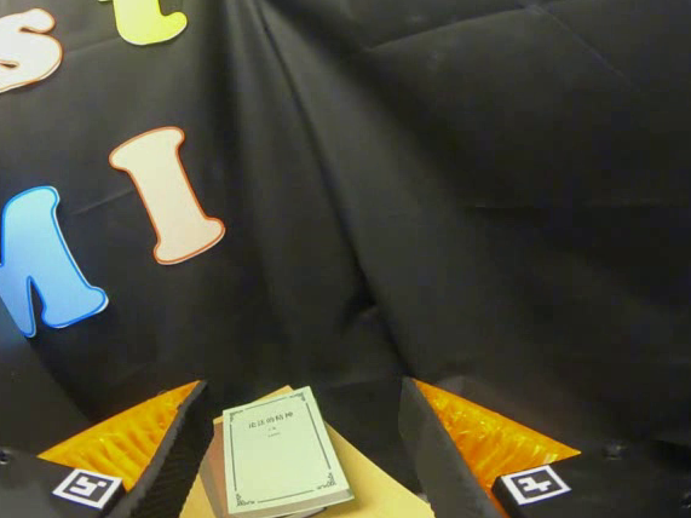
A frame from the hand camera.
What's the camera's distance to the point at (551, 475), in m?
About 0.073m.
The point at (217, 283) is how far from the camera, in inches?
About 30.4in from the camera.
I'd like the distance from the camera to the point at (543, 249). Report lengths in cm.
The camera is 62.3cm from the point at (543, 249).
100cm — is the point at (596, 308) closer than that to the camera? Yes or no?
Yes.
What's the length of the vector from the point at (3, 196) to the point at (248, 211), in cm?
I get 51.3cm.
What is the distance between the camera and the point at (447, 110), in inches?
I'd say 23.2in.
